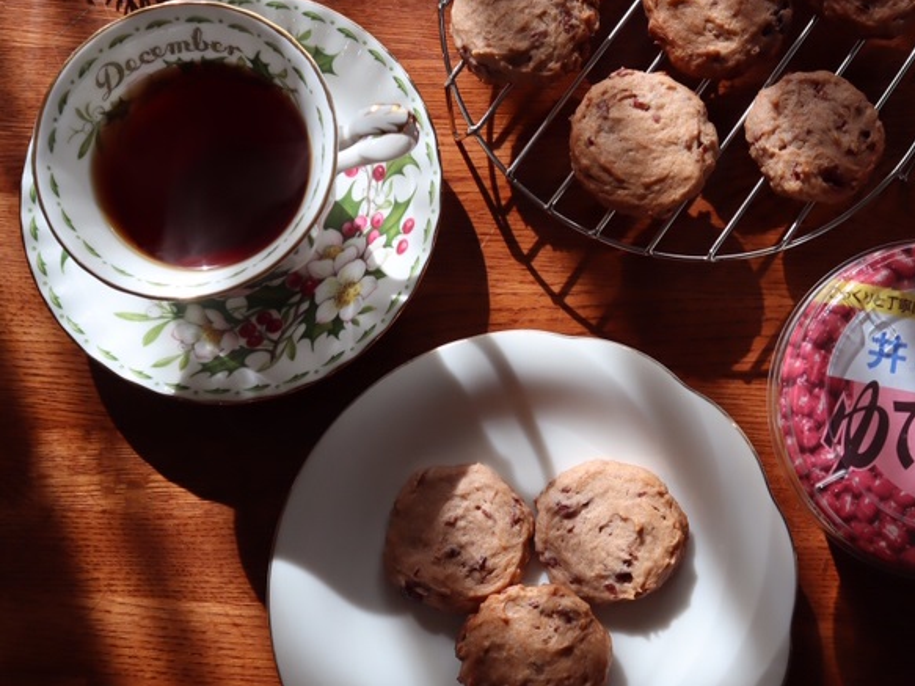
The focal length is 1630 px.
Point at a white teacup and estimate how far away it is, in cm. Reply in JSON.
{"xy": [121, 91], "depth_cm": 51.7}
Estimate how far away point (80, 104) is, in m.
0.51
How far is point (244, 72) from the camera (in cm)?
52.2
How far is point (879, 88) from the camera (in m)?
0.58
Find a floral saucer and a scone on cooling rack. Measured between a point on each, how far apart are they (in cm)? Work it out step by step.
Floral saucer: pixel (281, 303), depth ≈ 55.2 cm
Scone on cooling rack: pixel (716, 7), depth ≈ 55.0 cm
Gap in the image plane ≈ 17.7 cm
Depth gap = 55.2 - 55.0 = 0.2 cm
Total distance = √(gap in the image plane² + depth gap²) = √(17.7² + 0.2²) = 17.7 cm
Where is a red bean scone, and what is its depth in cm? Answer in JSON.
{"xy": [609, 531], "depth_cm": 54.5}
